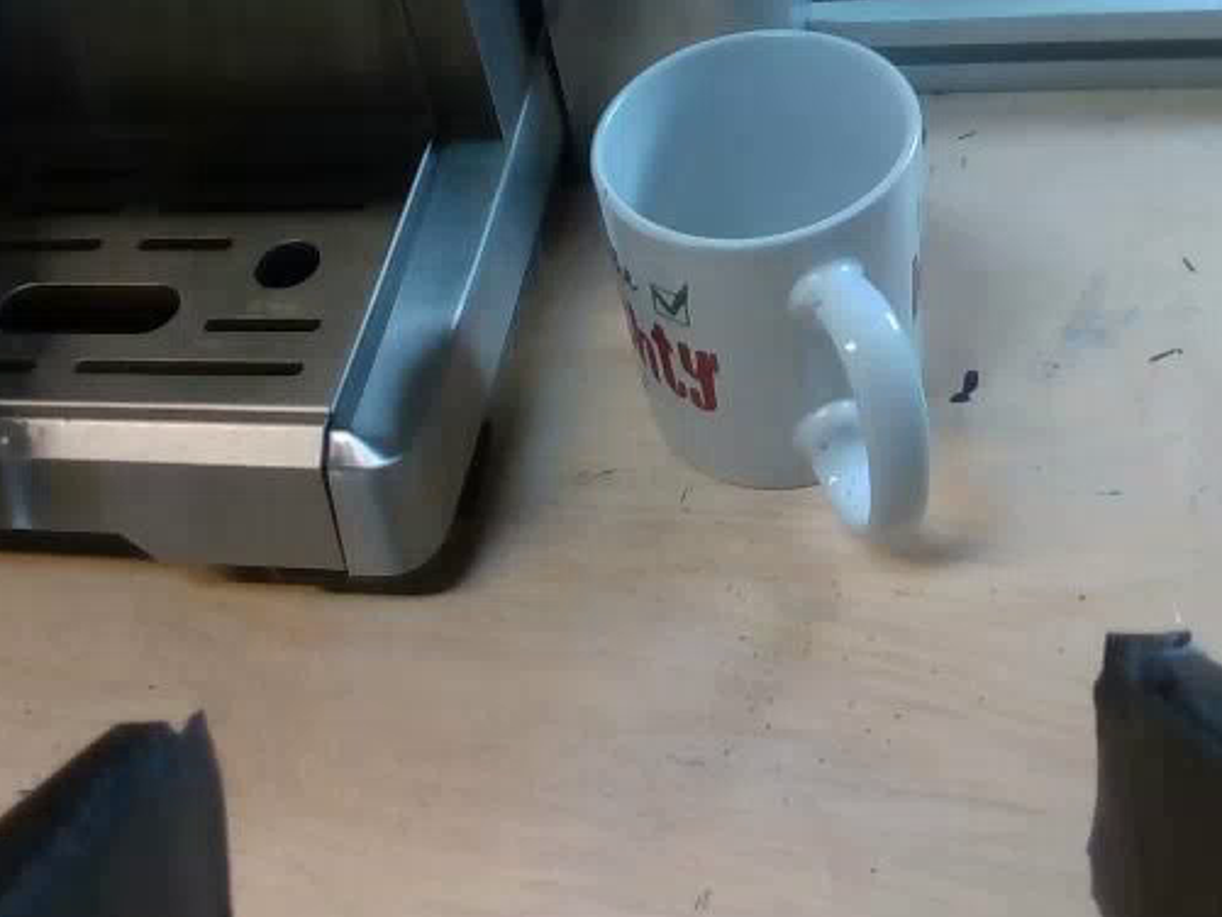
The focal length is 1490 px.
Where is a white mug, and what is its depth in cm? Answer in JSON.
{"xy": [757, 159], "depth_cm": 41.5}
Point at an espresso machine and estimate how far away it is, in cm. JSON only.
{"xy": [193, 128], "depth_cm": 46.5}
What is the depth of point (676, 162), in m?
0.41
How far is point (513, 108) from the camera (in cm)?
45.6
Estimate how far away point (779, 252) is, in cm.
34.5
